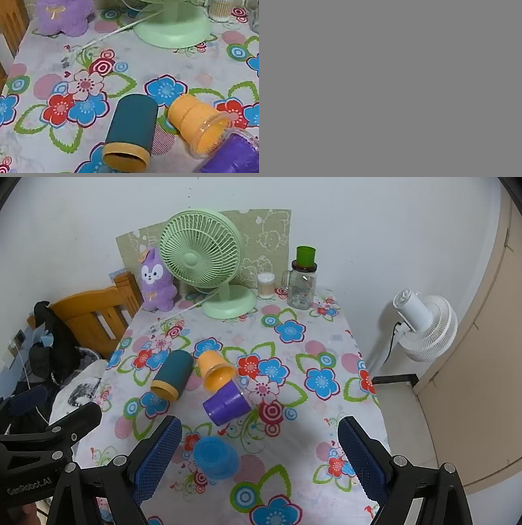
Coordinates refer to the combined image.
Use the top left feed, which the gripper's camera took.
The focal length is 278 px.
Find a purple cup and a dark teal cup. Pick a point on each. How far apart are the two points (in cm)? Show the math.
Purple cup: pixel (230, 167), depth ~ 33.8 cm
Dark teal cup: pixel (129, 133), depth ~ 37.1 cm
Offset across the image ~ 13.6 cm
Depth offset = 37.1 - 33.8 = 3.3 cm
Total distance = sqrt(offset across the image**2 + depth offset**2) = sqrt(13.6**2 + 3.3**2) = 14.0 cm
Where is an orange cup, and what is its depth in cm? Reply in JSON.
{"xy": [197, 125], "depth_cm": 37.3}
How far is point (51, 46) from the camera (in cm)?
57.3
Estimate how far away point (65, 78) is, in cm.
51.2
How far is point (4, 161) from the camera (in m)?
0.403
